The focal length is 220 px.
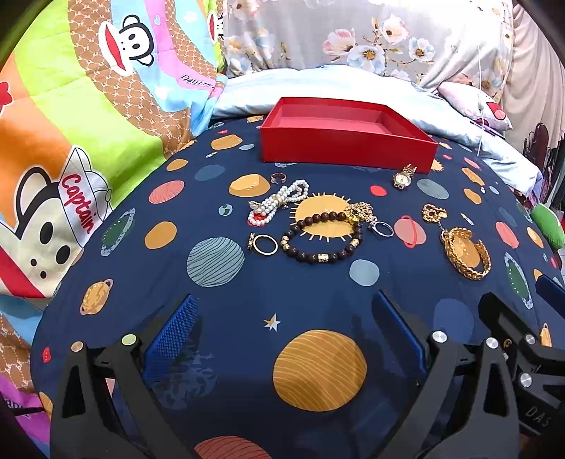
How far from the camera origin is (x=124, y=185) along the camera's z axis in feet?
0.82

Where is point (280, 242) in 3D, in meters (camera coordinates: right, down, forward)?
(-0.002, 0.011, 0.173)

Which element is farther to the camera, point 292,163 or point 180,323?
point 292,163

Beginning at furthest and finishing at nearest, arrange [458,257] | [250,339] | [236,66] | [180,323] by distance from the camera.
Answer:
1. [236,66]
2. [458,257]
3. [250,339]
4. [180,323]

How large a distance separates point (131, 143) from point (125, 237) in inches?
6.54

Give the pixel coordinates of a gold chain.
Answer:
(434, 212)

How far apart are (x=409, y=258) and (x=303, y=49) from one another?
1236 mm

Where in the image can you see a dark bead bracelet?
(319, 234)

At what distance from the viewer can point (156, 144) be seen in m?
0.30

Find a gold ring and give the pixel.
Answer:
[265, 243]

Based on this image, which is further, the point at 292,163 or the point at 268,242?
the point at 292,163

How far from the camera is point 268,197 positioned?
8.68 inches

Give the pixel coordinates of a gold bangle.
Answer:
(468, 252)

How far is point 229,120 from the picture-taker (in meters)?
0.45

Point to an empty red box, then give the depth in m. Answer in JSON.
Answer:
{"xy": [348, 148], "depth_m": 0.249}

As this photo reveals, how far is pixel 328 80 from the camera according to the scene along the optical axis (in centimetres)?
78.0

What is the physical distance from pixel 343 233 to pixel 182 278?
0.14 meters

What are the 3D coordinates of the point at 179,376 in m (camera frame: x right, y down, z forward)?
(-0.062, 0.089, 0.098)

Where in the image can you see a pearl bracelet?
[278,201]

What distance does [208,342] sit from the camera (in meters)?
0.12

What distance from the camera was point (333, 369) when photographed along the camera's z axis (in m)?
0.10

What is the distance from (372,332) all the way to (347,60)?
1301 mm

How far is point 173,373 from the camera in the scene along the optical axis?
99 millimetres
